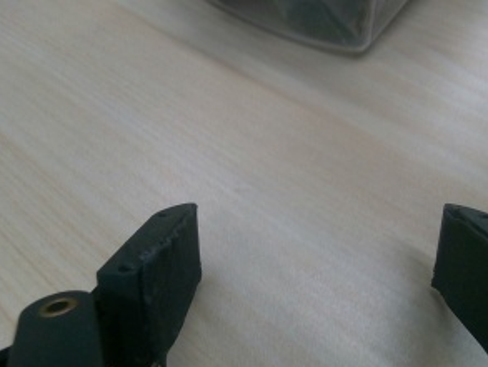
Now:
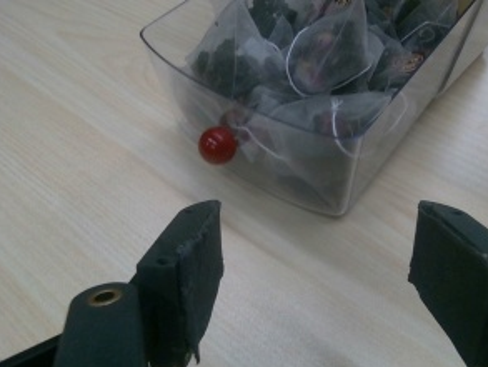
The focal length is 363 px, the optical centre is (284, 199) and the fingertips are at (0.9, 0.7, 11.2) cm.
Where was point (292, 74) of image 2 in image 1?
out of view
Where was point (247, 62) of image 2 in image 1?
out of view
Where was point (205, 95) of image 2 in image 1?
out of view
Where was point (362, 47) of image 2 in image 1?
out of view
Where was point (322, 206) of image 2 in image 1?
[340, 41]
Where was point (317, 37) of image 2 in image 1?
out of view
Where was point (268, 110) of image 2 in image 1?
out of view
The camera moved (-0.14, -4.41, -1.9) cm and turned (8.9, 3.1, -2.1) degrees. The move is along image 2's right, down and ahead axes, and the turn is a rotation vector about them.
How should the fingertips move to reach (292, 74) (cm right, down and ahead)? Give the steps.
Match in image 1: out of view, so can't triangulate
Estimated depth ~ 17.2 cm
Right of the camera = (x - centre x) * depth / focal length = (292 - 284) * 17.2 / 363 = 0.4 cm
Down from the camera = (y - centre y) * depth / focal length = (74 - 199) * 17.2 / 363 = -5.9 cm
Offset = (right, down, depth) - fingertips = (0.4, -5.9, 17.2) - (0.9, 0.7, 11.2) = (-0.5, -6.6, 6.0) cm
Between the fingers? no
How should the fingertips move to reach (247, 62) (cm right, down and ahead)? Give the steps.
Match in image 1: out of view, so can't triangulate
Estimated depth ~ 18.1 cm
Right of the camera = (x - centre x) * depth / focal length = (247 - 284) * 18.1 / 363 = -1.8 cm
Down from the camera = (y - centre y) * depth / focal length = (62 - 199) * 18.1 / 363 = -6.8 cm
Offset = (right, down, depth) - fingertips = (-1.8, -6.8, 18.1) - (0.9, 0.7, 11.2) = (-2.7, -7.5, 6.9) cm
Between the fingers? no
